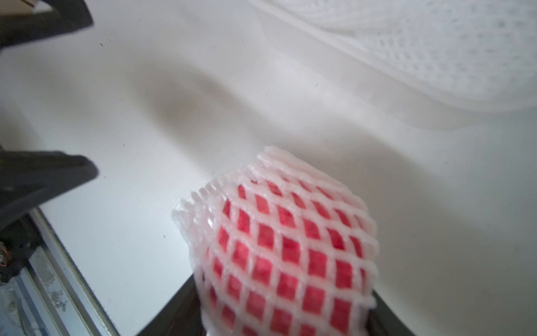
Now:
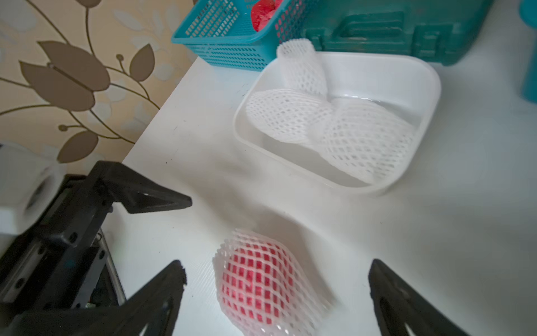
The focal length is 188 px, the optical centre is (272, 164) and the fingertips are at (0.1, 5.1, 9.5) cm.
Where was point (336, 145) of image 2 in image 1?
[438, 31]
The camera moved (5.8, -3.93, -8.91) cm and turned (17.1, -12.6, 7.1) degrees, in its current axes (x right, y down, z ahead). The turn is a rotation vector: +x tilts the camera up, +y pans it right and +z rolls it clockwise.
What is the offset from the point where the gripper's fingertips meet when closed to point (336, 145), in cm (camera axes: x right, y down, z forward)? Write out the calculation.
Match in image 1: (438, 31)
Lens distortion: small
With the camera's turn undone = (438, 31) rotated by (-17.1, 12.6, -7.1) degrees = (470, 62)
Disparity in x = 470 - 336 = 134 px
Pixels from centre = 470 - 272 = 198 px
Depth = (focal length * move right - pixels from centre * move ahead) / disparity = (188 * 5.8 - 198 * (-8.91)) / 134 = (1090.4 - (-1764.18)) / 134 = 2854.58 / 134 = 21.3 cm
Right of the camera ≈ 7.3 cm
Down from the camera ≈ -2.0 cm
From the fingertips = (right, down, depth) - fingertips = (7.3, -2.0, 21.3) - (0.1, 5.1, 9.5) = (7.2, -7.1, 11.8) cm
Is that point where the fingertips would close? no
